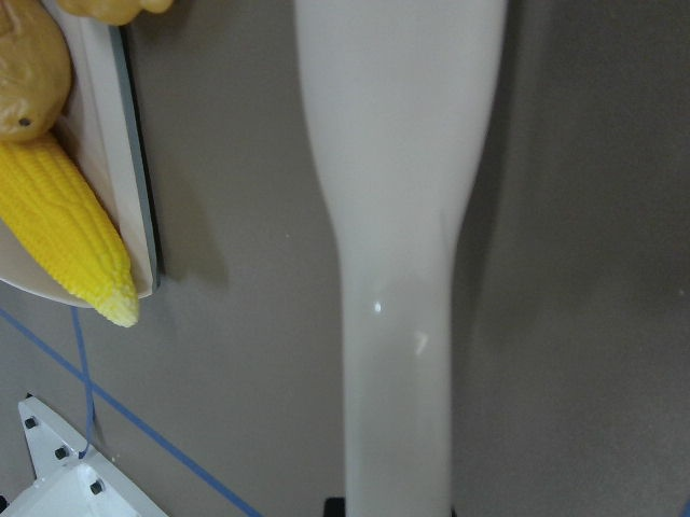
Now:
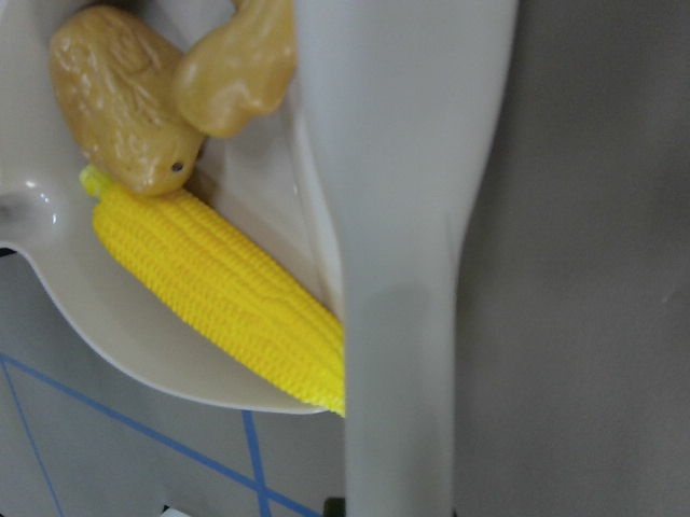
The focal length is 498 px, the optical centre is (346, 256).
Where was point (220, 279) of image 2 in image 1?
[18, 182]
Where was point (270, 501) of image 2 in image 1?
[93, 392]
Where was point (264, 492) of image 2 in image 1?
[89, 384]
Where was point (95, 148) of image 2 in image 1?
out of view
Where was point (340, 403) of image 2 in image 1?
[92, 298]
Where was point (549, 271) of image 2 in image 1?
[243, 216]
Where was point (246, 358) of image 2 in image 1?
[27, 248]
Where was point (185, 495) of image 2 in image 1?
[41, 384]
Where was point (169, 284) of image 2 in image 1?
out of view
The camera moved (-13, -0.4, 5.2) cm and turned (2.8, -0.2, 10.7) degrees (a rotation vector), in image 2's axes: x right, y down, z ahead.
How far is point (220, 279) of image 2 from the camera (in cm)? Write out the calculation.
Match in image 1: (18, 182)
Lens distortion: small
With the camera's turn undone = (18, 182) rotated by (-2.8, 0.2, -10.7) degrees = (16, 268)
Parallax in x = 16 - 220 = -204 px
Pixels from centre = 16 - 346 = -330 px
Depth = (focal length * move right - pixels from centre * move ahead) / parallax = (498 * (-13) - (-330) * 5.2) / (-204) = (-6474 - (-1716)) / (-204) = -4758 / (-204) = 23.3 cm
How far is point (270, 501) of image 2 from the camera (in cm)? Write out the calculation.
Match in image 1: (93, 392)
Lens distortion: small
With the camera's turn undone = (93, 392) rotated by (-2.8, 0.2, -10.7) degrees = (123, 464)
Parallax in x = 123 - 270 = -147 px
Pixels from centre = 123 - 346 = -223 px
Depth = (focal length * move right - pixels from centre * move ahead) / parallax = (498 * (-13) - (-223) * 5.2) / (-147) = (-6474 - (-1159.6)) / (-147) = -5314.4 / (-147) = 36.2 cm
